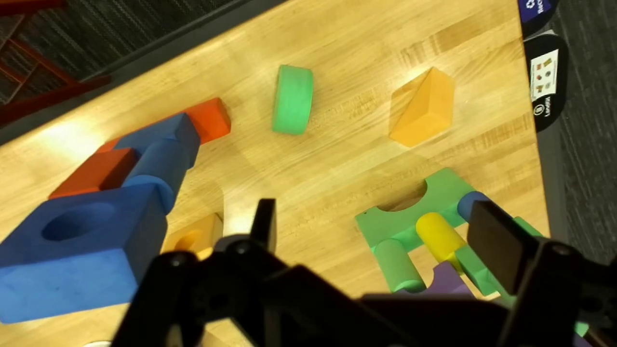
**Question:** If the camera wanted to lean toward the purple block at 449,285, which way would it lean, left or right?
**Answer:** right

**Question:** If you swept your eyes up from the bottom edge of the picture, which of the orange block at 425,121 or the purple block at 449,285 would you come to first?
**Answer:** the purple block

